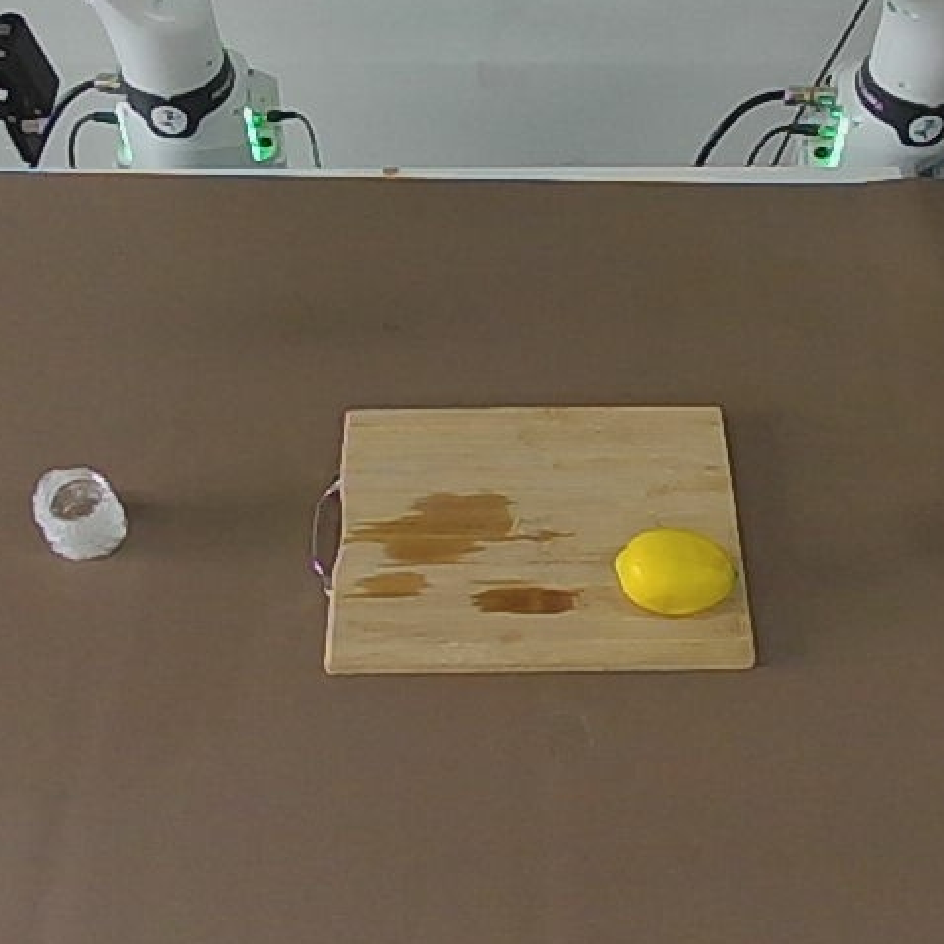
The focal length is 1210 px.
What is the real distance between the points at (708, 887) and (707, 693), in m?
0.142
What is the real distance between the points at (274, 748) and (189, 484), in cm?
24.8
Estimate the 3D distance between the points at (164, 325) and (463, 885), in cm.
58.3
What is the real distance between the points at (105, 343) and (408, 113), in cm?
97.9
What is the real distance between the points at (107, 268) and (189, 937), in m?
0.633
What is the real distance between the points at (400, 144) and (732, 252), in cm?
97.9
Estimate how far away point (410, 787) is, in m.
0.877
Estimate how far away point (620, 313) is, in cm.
114.7
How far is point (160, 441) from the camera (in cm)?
105.2
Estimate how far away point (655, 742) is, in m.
0.900
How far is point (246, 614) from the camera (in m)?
0.957
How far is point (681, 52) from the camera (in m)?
1.900
